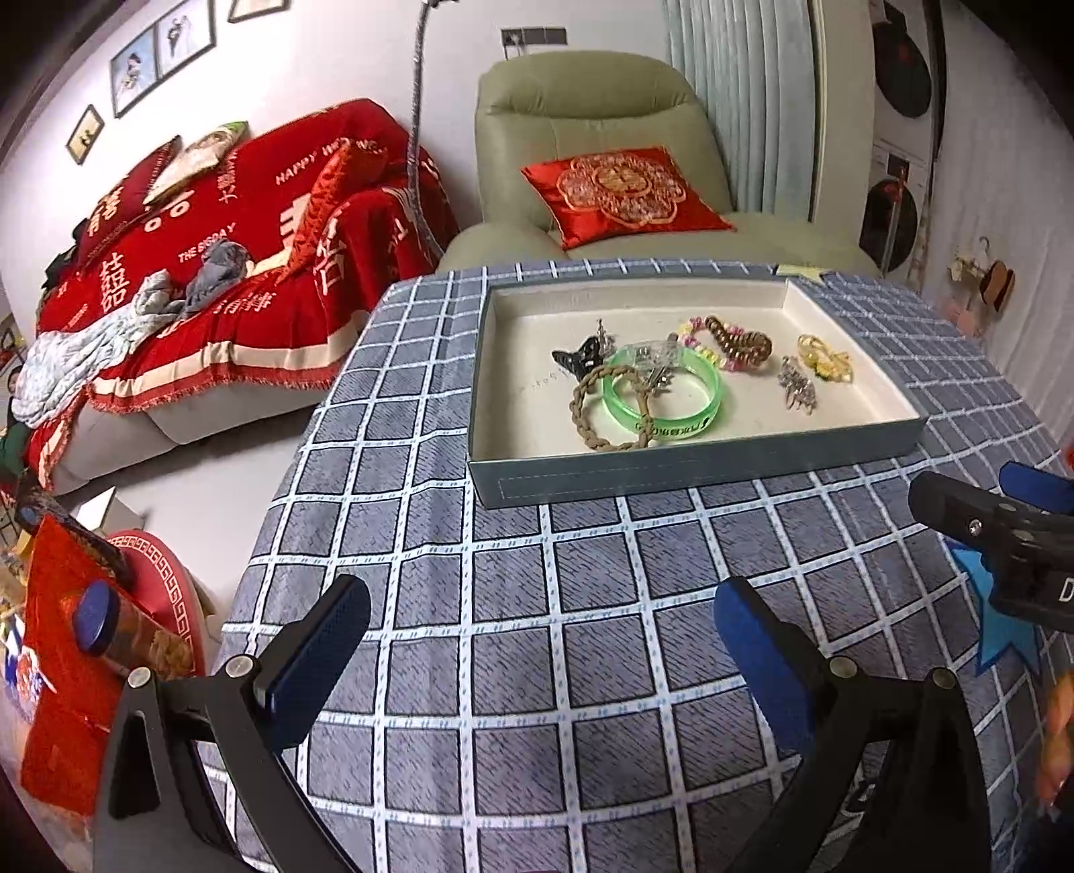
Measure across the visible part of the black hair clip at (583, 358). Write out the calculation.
Real span: about 2.7 cm
Edge pixels: (562, 367), (601, 352)
Apparent span = sqrt((601 - 562)^2 + (367 - 352)^2) = 42 px
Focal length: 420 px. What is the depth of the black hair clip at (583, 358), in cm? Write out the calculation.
Depth = focal length * real span / apparent span = 420 * 2.7 / 42 = 27.0 cm
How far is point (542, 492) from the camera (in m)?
0.202
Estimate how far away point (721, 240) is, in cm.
74.2
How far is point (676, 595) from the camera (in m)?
0.168
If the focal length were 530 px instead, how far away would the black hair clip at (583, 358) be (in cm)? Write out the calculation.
Depth = focal length * real span / apparent span = 530 * 2.7 / 42 = 34.1 cm
